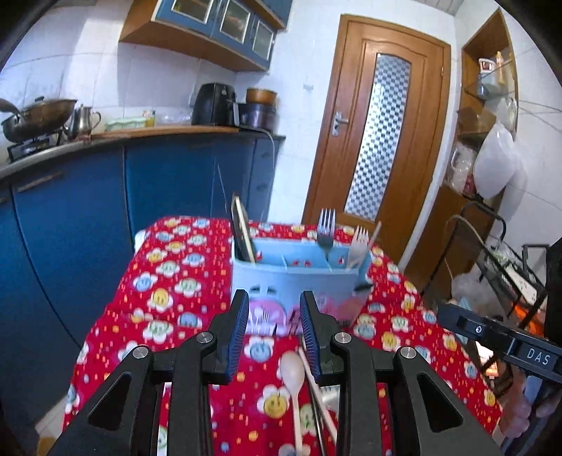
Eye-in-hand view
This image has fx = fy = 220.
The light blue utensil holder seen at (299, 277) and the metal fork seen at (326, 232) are 83 millimetres apart.
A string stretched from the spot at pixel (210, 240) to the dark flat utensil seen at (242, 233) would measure 214 millimetres.
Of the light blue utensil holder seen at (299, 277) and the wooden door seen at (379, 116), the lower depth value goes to the light blue utensil holder.
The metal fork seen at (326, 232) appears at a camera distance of 280 millimetres.
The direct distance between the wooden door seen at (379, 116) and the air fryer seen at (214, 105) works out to 1085 millimetres.
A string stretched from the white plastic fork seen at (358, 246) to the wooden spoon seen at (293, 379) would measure 202 millimetres.
